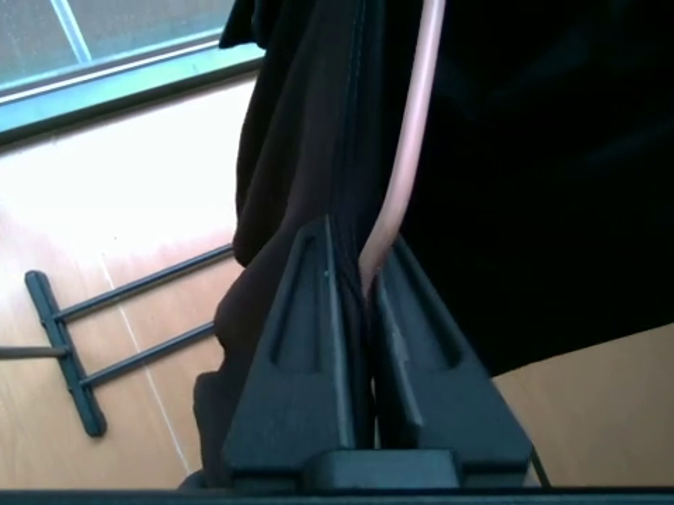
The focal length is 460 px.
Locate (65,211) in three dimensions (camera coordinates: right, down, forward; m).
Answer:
(-0.703, -0.107, 1.128)

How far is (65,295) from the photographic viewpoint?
107.9 centimetres

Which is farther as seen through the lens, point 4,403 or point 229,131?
point 229,131

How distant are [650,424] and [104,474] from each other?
5.122ft

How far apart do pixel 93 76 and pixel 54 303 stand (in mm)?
602

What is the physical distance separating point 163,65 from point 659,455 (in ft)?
6.09

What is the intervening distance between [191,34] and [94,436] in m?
1.08

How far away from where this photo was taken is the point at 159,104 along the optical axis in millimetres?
1257

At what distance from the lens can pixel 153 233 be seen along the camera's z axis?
1.17 metres

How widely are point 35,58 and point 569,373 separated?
170.8cm

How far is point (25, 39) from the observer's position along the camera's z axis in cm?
100.3

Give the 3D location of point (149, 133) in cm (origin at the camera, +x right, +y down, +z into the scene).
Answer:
(-52.2, -33.1, 123.1)

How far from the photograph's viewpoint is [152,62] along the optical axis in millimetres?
1207

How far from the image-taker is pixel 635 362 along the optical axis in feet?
4.78

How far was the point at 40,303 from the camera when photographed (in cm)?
104.4

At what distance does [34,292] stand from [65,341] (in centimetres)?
14.2

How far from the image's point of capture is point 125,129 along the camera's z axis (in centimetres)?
121.7

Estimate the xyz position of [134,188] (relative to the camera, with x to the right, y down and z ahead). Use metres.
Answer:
(-0.545, -0.172, 1.186)

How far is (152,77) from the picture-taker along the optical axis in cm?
120.3

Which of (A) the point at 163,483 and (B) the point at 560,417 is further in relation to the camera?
(B) the point at 560,417

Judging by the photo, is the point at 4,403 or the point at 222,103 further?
the point at 222,103
